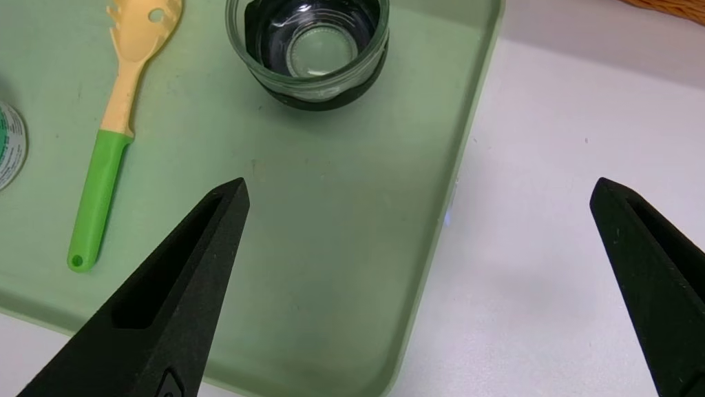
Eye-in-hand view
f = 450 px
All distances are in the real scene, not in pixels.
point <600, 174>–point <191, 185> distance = 8.9 inches
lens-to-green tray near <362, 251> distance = 9.5 inches
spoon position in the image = <124, 92>
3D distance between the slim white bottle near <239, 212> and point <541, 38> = Slim white bottle not visible
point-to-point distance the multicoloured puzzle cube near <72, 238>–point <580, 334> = Not in this picture
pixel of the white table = <555, 237>
